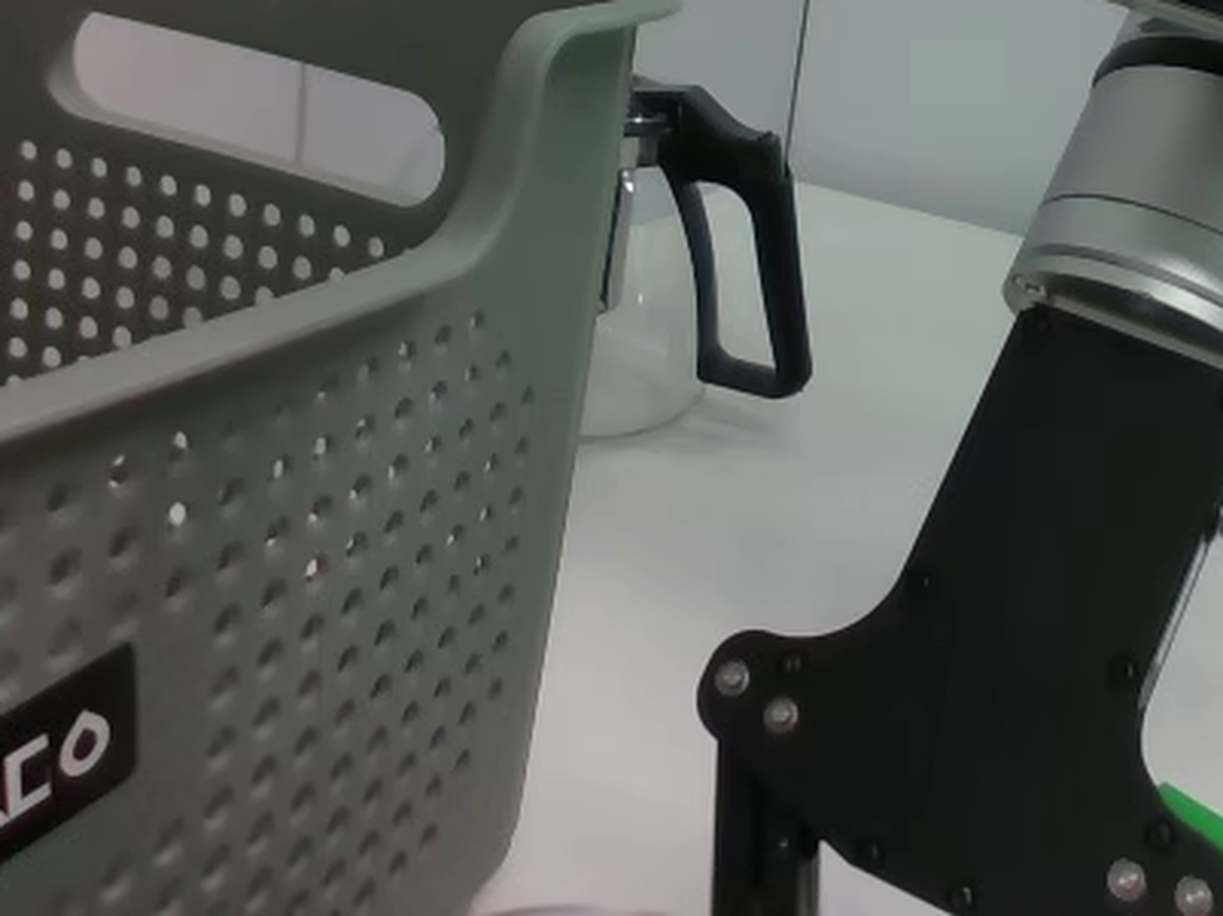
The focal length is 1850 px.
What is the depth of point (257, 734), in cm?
28.8
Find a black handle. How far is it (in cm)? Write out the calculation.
Position in the image: (710, 147)
Edges: (700, 88), (774, 396)
Apparent size = √((774 − 700)² + (396 − 88)²) = 317 px
Physical size ≈ 11.2 cm
Distance = focal length × physical size ÷ apparent size = 1850 × 11.2 ÷ 317 = 65.4 cm
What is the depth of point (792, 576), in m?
0.557
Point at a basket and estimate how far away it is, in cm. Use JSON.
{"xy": [257, 421], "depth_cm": 26.9}
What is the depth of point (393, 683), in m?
0.324
